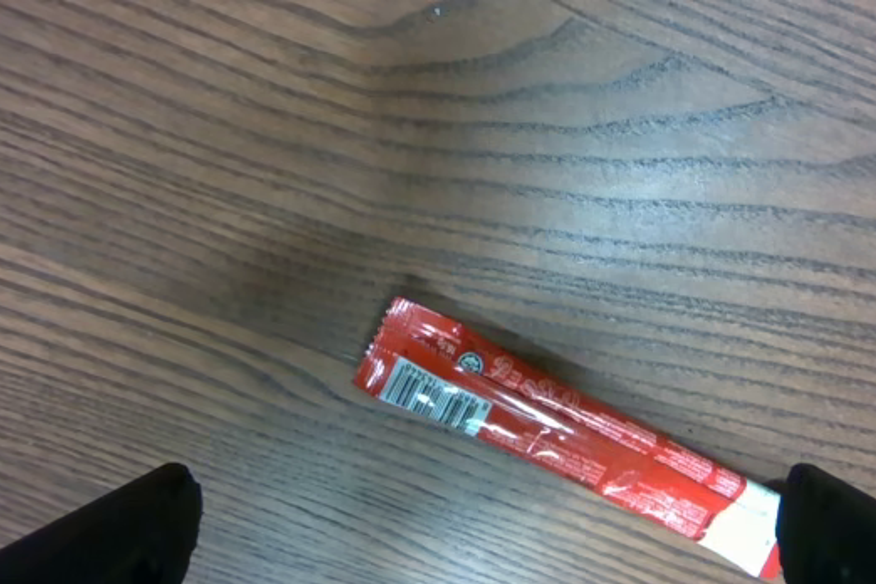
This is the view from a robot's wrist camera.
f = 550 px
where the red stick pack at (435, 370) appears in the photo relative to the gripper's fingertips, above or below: above
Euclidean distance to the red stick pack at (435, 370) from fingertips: 7.5 cm
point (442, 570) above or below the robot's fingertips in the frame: below
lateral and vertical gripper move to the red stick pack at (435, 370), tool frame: 1.3 cm left, 2.0 cm down
